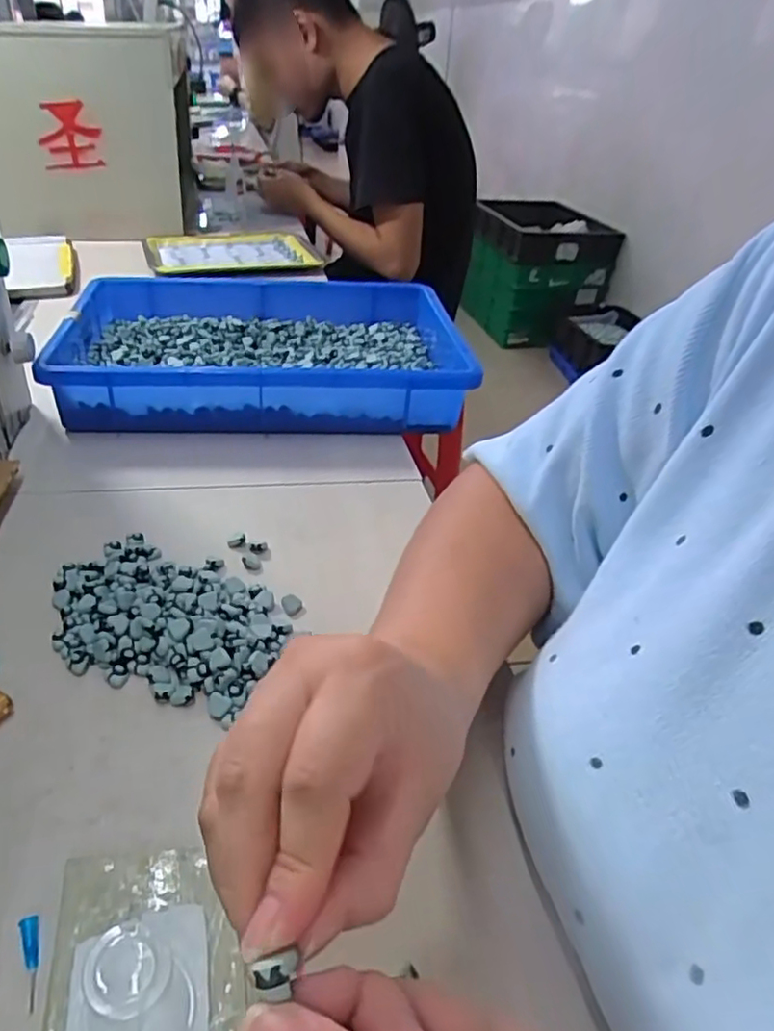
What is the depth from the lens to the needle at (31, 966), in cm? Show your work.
Opposite edges: (29, 915), (29, 1013)
True size parallel to the image plane ~ 3.6 cm
Size in the image = 1013 - 915 = 98 px
Focal length ~ 650 px
Depth = focal length * true size / size in the image = 650 * 3.6 / 98 = 23.9 cm
